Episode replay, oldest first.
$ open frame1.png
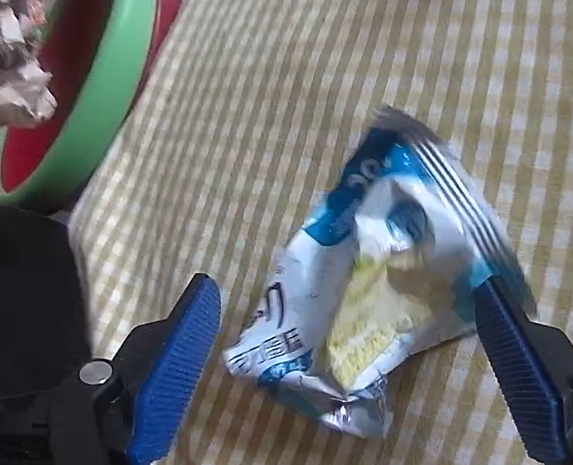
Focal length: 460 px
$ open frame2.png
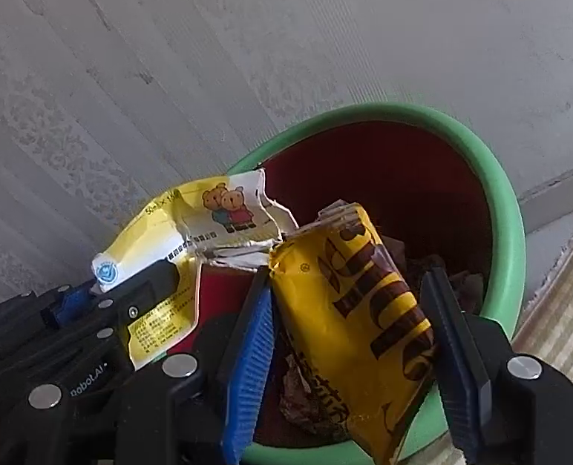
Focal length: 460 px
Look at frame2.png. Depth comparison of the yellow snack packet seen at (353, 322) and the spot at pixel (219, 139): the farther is the spot at pixel (219, 139).
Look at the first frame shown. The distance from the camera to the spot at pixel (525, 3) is 13.7 centimetres.
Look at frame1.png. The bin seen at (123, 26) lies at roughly 24.4 centimetres from the camera.
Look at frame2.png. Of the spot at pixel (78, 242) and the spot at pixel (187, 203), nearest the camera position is the spot at pixel (187, 203).
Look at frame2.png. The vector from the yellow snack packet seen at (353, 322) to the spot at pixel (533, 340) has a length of 14.8 centimetres.
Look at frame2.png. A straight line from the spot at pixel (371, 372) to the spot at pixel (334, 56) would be 36.5 centimetres long.
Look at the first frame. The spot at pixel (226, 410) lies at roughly 17.7 centimetres from the camera.
